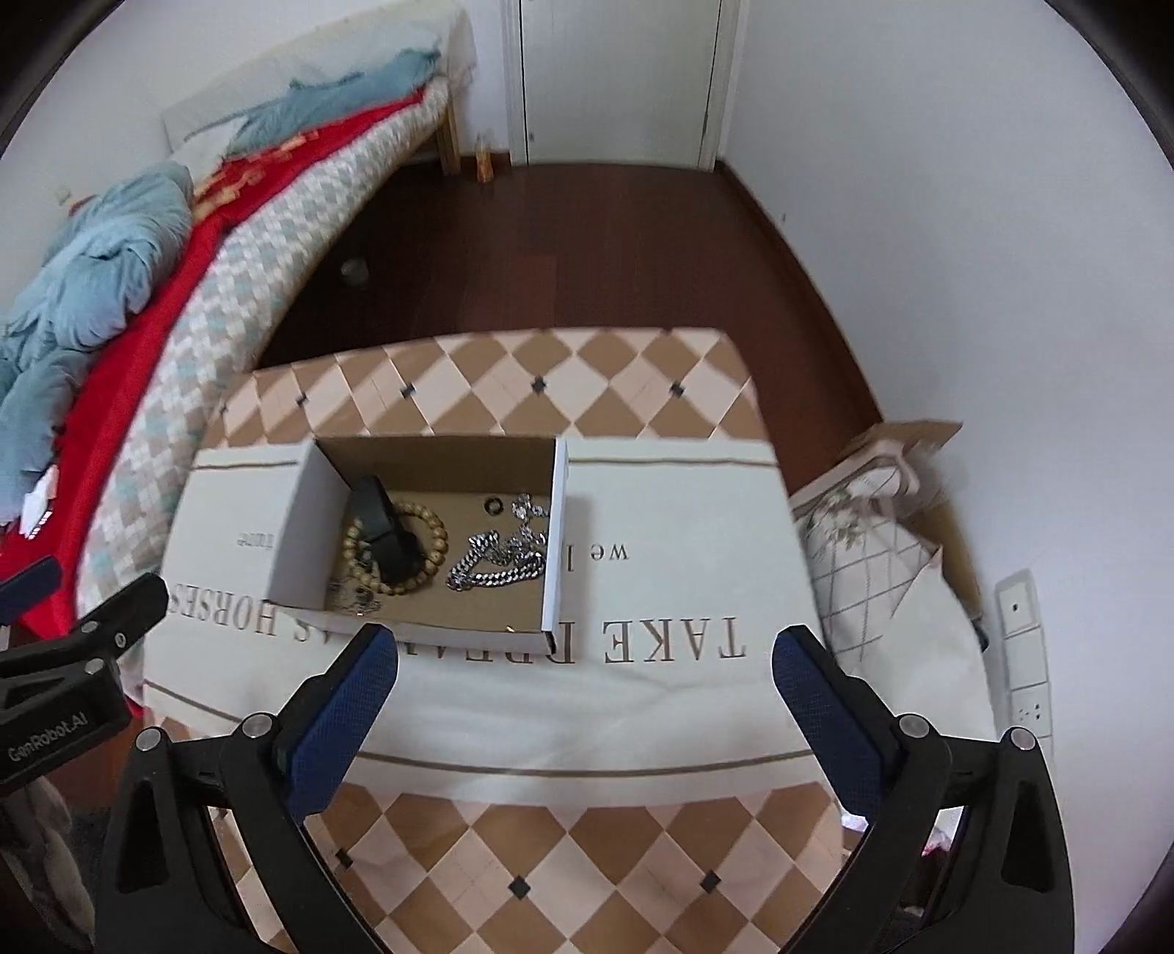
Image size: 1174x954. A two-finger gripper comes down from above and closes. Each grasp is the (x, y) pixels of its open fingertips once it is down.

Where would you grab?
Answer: [[367, 552], [418, 523]]

